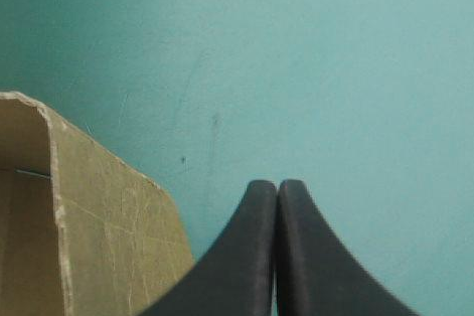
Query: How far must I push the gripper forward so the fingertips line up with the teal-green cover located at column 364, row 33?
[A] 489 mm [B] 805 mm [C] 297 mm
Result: C
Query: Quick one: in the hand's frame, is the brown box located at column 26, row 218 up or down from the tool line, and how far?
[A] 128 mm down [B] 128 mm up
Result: A
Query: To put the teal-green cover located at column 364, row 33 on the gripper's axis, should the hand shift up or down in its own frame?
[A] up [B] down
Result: B
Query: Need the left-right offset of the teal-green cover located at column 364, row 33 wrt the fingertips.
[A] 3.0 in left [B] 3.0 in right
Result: B
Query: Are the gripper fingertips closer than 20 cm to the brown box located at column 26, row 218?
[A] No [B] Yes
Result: A
